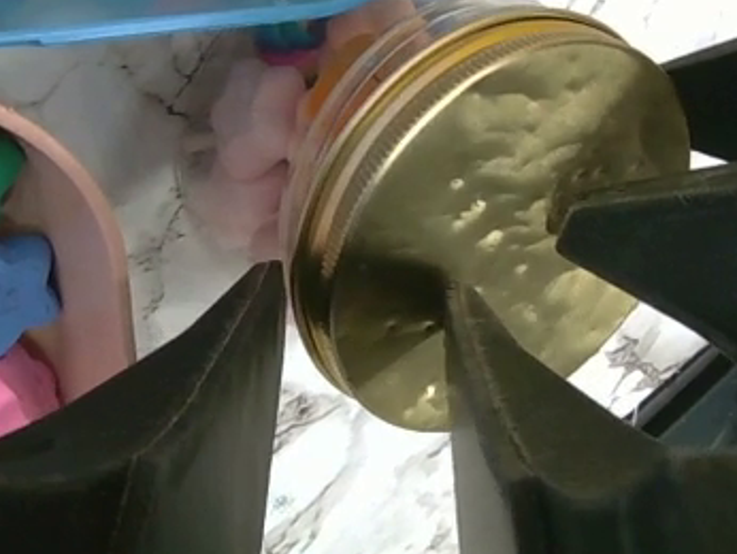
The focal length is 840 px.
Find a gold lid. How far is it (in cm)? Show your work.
Pixel: (525, 109)
Opposite edges: (352, 394), (621, 42)
Size in the image = √((621 − 352)² + (394 − 42)²) = 443 px
True size ≈ 7.8 cm
Distance = focal length × true size ÷ size in the image = 840 × 7.8 ÷ 443 = 14.8 cm
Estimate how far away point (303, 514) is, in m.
0.247
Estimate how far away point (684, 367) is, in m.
0.374
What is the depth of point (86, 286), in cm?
14.8
